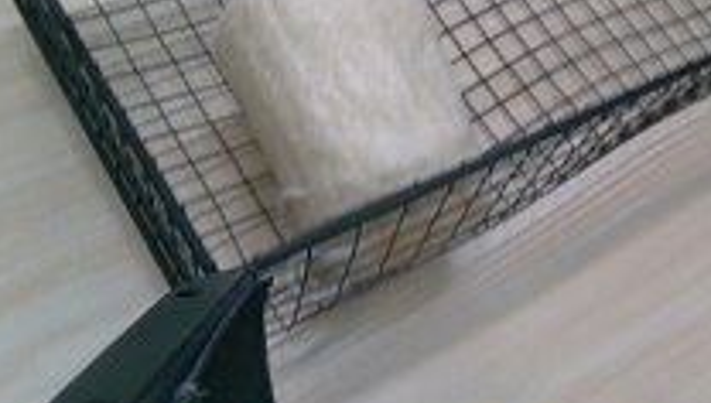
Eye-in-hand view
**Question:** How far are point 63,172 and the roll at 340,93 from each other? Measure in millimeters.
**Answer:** 99 mm

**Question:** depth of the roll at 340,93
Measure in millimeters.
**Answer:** 203 mm

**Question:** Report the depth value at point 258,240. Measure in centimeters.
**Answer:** 24.6 cm

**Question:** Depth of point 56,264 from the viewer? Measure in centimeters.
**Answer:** 23.4 cm

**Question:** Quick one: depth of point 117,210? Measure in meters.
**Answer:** 0.244 m

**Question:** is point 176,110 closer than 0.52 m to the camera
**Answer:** Yes

